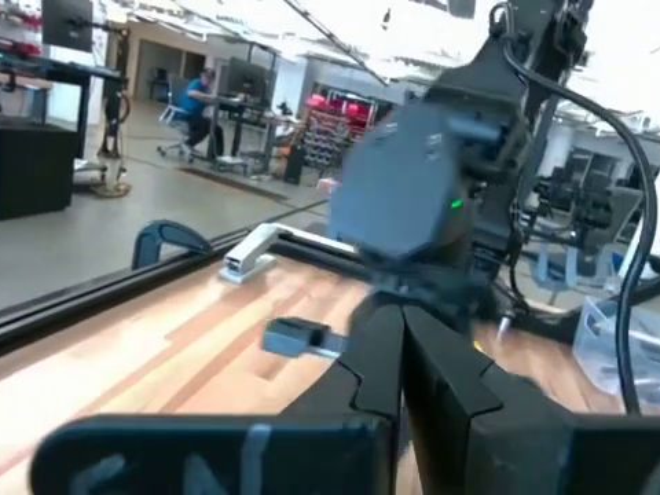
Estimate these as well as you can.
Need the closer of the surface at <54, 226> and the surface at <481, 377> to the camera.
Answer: The surface at <481, 377>
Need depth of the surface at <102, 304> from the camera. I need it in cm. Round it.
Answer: 45 cm
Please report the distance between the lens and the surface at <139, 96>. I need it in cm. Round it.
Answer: 549 cm
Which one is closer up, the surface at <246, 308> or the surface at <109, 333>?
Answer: The surface at <109, 333>
